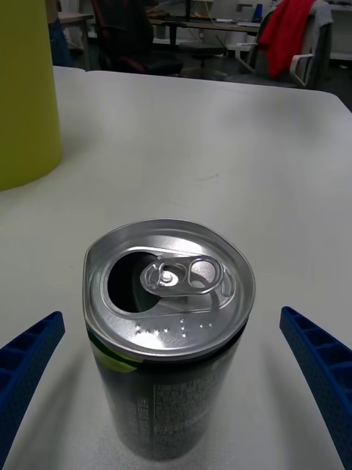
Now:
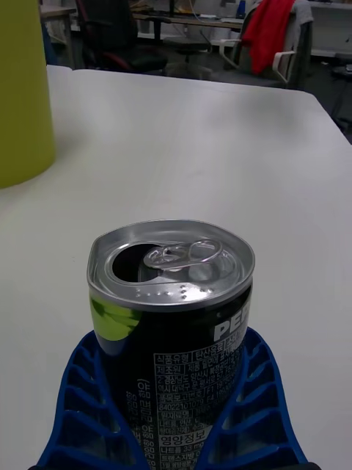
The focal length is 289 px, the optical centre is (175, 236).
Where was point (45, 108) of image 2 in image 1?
[50, 105]
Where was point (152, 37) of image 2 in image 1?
[168, 42]
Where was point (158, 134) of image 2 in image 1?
[171, 134]
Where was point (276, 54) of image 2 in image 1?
[294, 57]
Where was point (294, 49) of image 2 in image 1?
[312, 52]
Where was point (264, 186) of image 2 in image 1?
[284, 190]
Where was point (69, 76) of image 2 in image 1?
[81, 77]
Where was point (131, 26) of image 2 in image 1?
[147, 31]
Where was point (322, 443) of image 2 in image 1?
out of view
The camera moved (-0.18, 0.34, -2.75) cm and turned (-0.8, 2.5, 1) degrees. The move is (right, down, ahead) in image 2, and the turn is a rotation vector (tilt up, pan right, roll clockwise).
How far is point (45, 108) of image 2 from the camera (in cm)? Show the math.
Same point in image 1: (50, 105)
Lens distortion: small
Without the rotation = (50, 105) rotated by (0.8, -2.5, -1) degrees = (31, 100)
Parallax in x = 31 − 45 = -14 px
Pixels from centre = 31 − 175 = -144 px
Depth = (focal length × move right − pixels from centre × move ahead) ÷ parallax = (289 × (-0.18) − (-144) × (-2.75)) ÷ (-14) = (-52.02 − 396) ÷ (-14) = -448.02 ÷ (-14) = 32.0 cm
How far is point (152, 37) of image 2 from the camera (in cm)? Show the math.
Same point in image 1: (168, 42)
Lens distortion: small
Without the rotation = (168, 42) rotated by (0.8, -2.5, -1) degrees = (152, 36)
Parallax in y = 36 − 37 = -1 px, too small to triangulate
Depth by eye ≈ 312.8 cm
